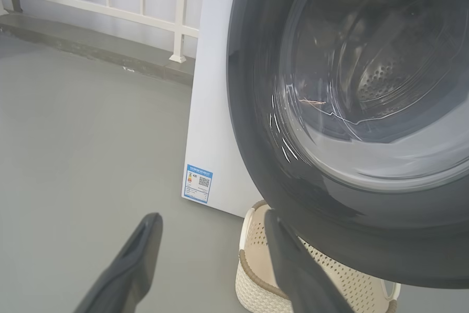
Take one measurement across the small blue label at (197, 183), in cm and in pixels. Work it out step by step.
Actual size ~ 6.2 cm
Endpoints: (185, 181), (210, 186)
Size in the image = sqrt((210 - 185)**2 + (186 - 181)**2) = 25 px
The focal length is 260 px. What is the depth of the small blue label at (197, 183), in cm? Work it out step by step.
Depth = focal length * actual size / size in the image = 260 * 6.2 / 25 = 64.5 cm
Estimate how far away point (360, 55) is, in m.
0.402
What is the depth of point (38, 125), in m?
0.800
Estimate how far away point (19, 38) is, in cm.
134.2
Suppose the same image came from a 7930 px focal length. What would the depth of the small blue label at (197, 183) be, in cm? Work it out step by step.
Depth = focal length * actual size / size in the image = 7930 * 6.2 / 25 = 1966.6 cm
